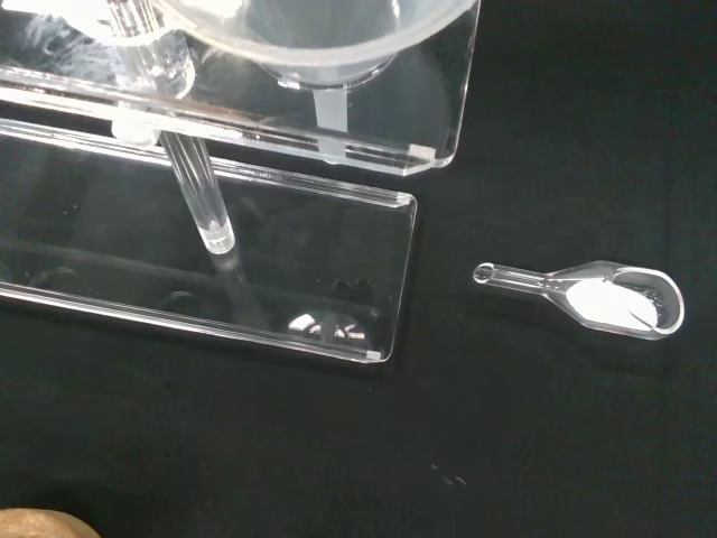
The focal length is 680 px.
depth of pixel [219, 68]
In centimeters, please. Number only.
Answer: 18.6
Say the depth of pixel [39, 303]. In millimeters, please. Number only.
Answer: 348
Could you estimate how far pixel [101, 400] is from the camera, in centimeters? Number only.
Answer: 33.2
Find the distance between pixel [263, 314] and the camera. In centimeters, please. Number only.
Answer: 35.0
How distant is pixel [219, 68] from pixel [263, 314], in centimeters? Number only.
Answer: 18.2
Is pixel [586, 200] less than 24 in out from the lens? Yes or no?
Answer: yes
